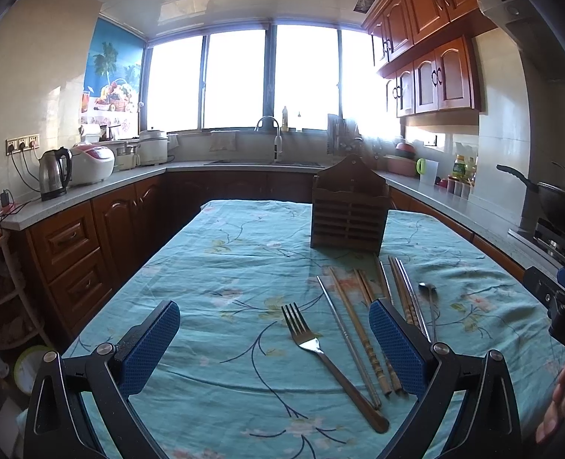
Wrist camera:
range the spot at (271, 374) to the fork @ (309, 343) (meters) = 0.057
